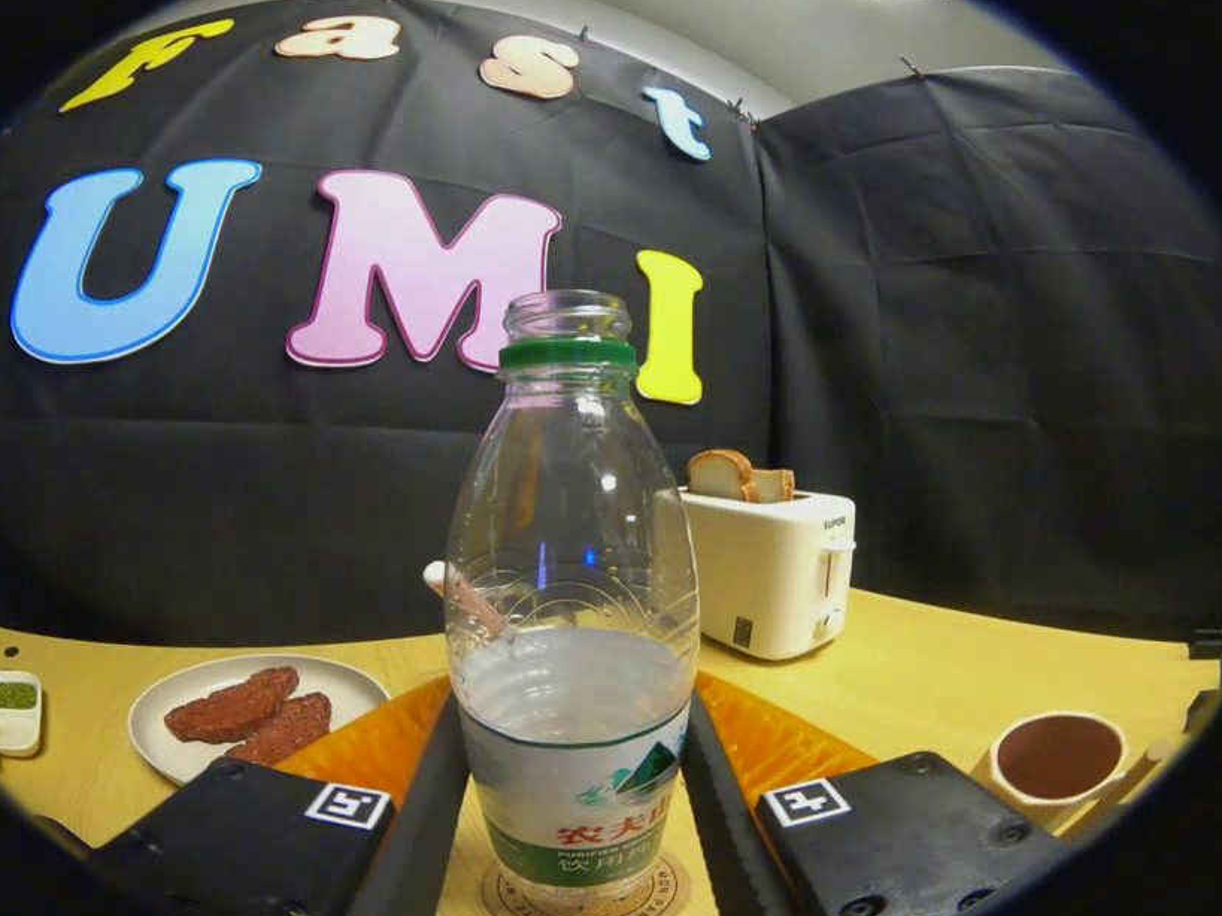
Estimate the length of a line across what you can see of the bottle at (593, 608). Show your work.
True size: about 5.8 cm
Opposite edges: (445, 608), (699, 608)
Size in pixels = 699 - 445 = 254 px
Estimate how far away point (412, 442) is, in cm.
50.1
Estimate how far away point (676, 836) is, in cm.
18.4
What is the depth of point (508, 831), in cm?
10.4
